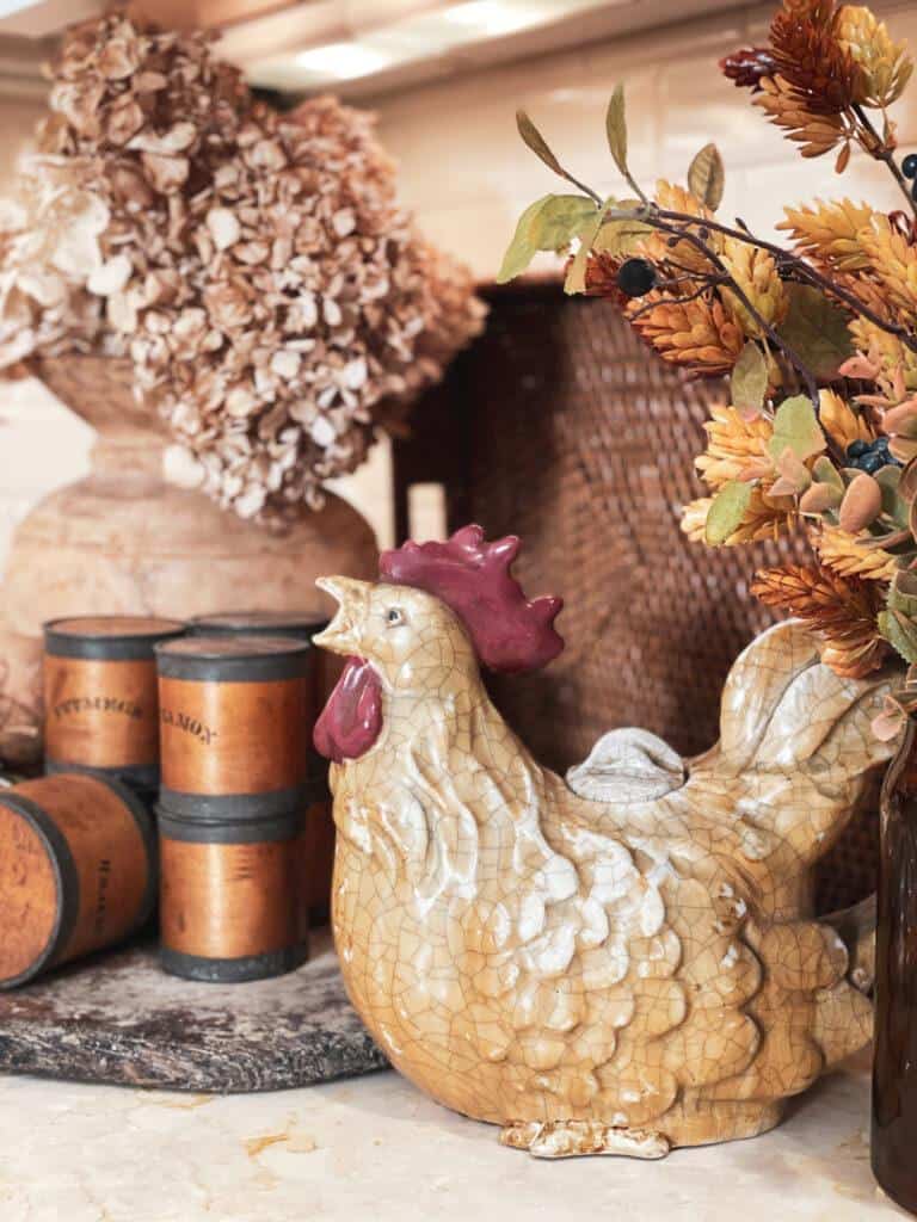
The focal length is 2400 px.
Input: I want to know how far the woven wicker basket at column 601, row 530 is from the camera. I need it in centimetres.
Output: The woven wicker basket at column 601, row 530 is at a depth of 130.5 centimetres.
